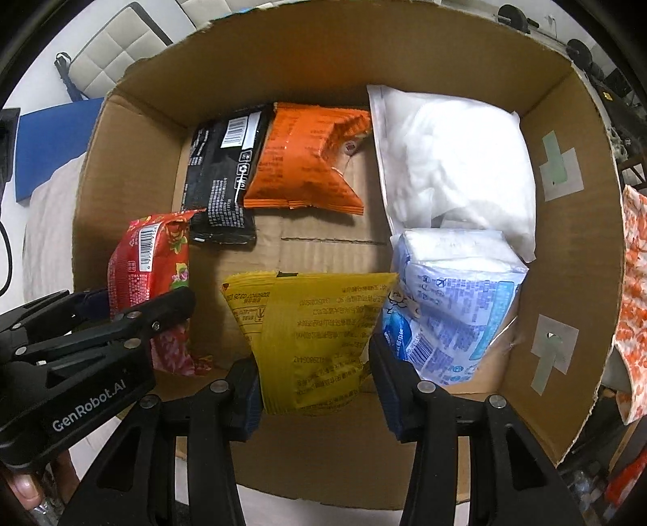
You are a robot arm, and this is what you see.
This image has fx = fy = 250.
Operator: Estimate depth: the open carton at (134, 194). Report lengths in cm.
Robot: ~16.0 centimetres
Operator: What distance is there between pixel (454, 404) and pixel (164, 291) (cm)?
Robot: ~14.0 centimetres
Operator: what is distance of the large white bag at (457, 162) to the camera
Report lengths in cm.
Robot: ~10.8 centimetres
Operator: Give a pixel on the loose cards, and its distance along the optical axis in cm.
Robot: can't see any loose cards
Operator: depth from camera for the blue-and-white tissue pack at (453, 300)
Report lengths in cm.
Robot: ~10.6 centimetres
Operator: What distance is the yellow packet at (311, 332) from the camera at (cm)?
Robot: ~8.5 centimetres
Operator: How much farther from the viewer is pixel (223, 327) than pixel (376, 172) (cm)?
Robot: ~3.1 centimetres
